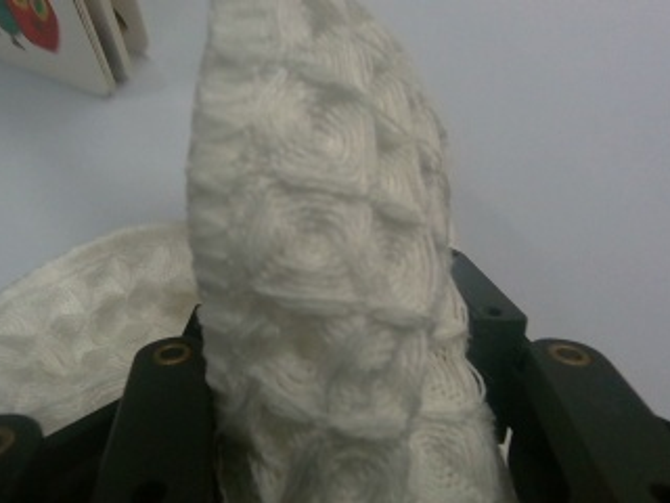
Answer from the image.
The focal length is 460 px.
The spot at column 629, row 248 closer than the spot at column 449, row 476?

no

Next, the distance between the spot at column 568, row 325 and the spot at column 181, row 367.

15.1 cm

Quick one: depth of the spot at column 568, row 325?

17.4 cm

Order the spot at column 191, row 340 and the spot at column 158, row 72 by distance to the camera: which is closest?

the spot at column 191, row 340

Is the distance from the camera to the spot at column 162, row 193 greater than the distance to the spot at column 181, row 367?

yes

